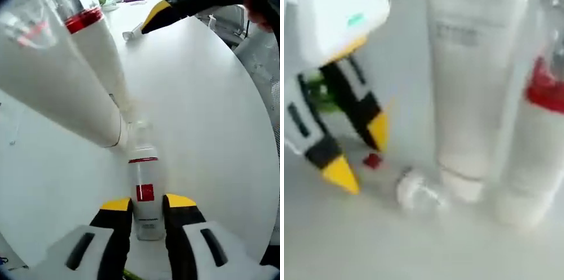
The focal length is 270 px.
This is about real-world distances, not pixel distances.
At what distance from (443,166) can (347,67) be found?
4.01 inches

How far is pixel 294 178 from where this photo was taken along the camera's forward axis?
244 mm

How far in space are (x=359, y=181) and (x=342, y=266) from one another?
82 mm

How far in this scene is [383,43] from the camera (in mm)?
445

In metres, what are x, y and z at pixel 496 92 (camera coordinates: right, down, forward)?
(0.040, -0.026, 0.146)

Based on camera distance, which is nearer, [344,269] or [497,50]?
[497,50]

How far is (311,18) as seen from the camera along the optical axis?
0.098 meters

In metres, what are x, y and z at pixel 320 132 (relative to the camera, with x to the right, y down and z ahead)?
(-0.072, -0.004, 0.183)

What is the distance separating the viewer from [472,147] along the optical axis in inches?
6.98

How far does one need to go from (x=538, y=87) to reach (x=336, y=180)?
15.9 cm

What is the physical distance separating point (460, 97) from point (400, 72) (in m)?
0.234

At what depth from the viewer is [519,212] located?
0.181 m

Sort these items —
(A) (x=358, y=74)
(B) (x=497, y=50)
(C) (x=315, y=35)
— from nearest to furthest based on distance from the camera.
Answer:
(C) (x=315, y=35)
(B) (x=497, y=50)
(A) (x=358, y=74)

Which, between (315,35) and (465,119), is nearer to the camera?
(315,35)

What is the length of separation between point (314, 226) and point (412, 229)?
0.081m

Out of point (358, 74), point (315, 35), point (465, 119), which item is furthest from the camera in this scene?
point (358, 74)

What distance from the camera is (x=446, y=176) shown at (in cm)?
21.3

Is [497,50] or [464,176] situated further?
[464,176]

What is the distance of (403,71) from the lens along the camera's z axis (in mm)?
375

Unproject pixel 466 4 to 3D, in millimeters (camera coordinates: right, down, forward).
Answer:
(21, -66, 122)

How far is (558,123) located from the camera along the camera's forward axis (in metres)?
0.121

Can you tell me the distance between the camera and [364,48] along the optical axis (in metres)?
0.435

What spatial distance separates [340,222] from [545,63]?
0.189 metres
